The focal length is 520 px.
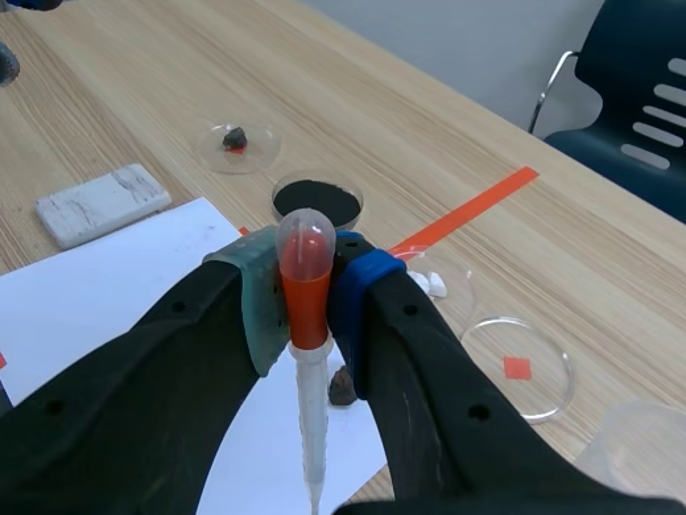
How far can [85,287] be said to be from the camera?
0.423 meters

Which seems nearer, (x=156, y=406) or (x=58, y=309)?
(x=156, y=406)

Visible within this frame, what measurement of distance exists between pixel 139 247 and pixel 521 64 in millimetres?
1028

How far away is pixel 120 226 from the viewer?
0.468 metres

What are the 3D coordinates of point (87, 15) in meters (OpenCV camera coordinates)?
(-0.378, -0.359, 0.755)

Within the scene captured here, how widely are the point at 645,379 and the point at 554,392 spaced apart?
84 mm

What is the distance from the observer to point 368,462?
350 mm

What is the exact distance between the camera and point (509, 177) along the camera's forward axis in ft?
1.906

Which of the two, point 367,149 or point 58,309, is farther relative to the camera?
point 367,149

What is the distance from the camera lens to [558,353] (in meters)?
0.423

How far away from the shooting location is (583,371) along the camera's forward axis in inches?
16.28

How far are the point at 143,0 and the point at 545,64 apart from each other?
2.809 ft

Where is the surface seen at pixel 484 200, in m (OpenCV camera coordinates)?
(0.152, -0.062, 0.548)

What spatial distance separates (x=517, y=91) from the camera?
122.0 cm

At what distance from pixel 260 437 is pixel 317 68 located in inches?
20.65

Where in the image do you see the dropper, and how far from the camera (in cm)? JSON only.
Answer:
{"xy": [306, 361], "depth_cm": 11.9}

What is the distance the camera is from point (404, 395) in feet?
0.256

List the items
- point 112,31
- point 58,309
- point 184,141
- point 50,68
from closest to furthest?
point 58,309
point 184,141
point 50,68
point 112,31
